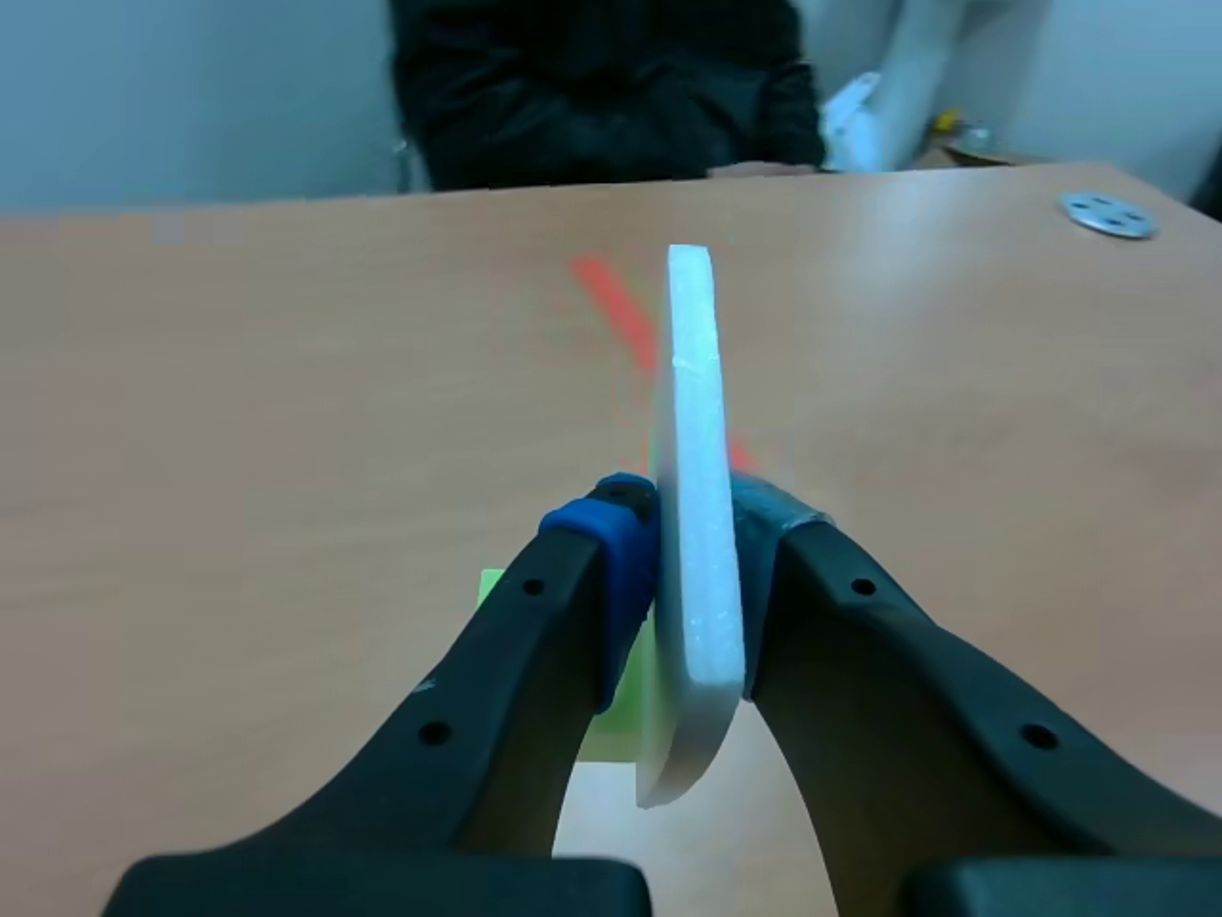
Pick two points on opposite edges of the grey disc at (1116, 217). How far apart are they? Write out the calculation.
Real size ≈ 7.8 cm
Edges: (1059, 203), (1157, 227)
Size in pixels = √((1157 − 1059)² + (227 − 203)²) = 101 px
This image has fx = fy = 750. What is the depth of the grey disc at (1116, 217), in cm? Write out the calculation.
Distance from the camera = focal length × real size ÷ size in pixels = 750 × 7.8 ÷ 101 = 57.9 cm
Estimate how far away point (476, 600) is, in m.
0.272
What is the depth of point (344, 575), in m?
0.271
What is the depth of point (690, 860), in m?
0.220
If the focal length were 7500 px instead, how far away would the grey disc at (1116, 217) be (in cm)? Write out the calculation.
Distance from the camera = focal length × real size ÷ size in pixels = 7500 × 7.8 ÷ 101 = 579.2 cm
